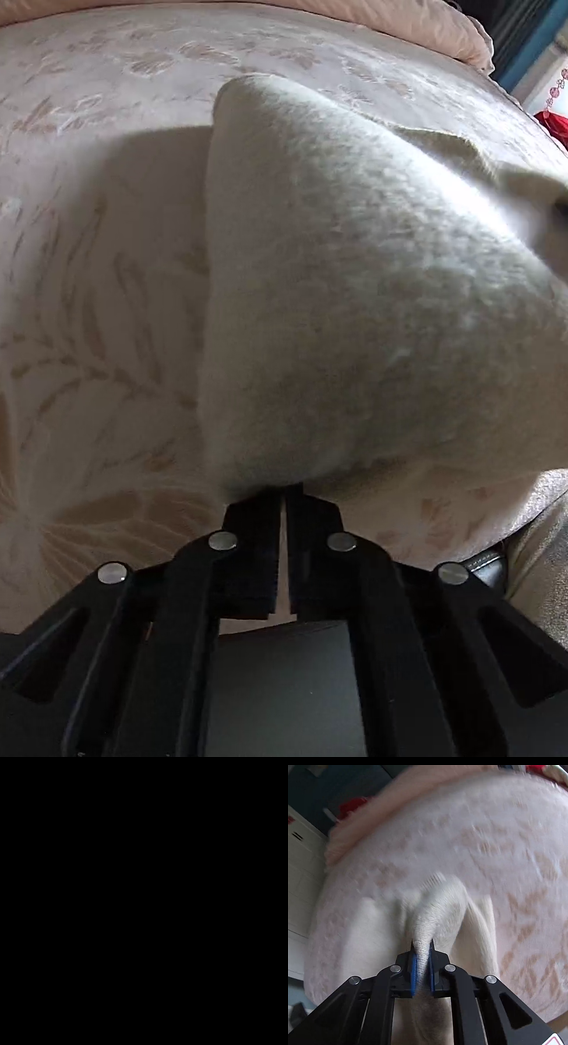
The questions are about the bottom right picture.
Query: Of the sweater near (x=439, y=912) and point (x=390, y=1016), which is a longer way from the camera?
Result: The sweater near (x=439, y=912)
Query: Who's closer to the camera, point (x=357, y=829) or point (x=532, y=908)?
Result: Point (x=532, y=908)
Query: Am I right that point (x=508, y=975) is closer to the camera than point (x=342, y=840), or not? Yes or no?
Result: Yes
Query: What's the depth of point (x=465, y=942) in this frame? [cm]
Result: 15.4 cm
Query: Is point (x=474, y=804) less than 72 cm from the camera? Yes or no?
Result: Yes
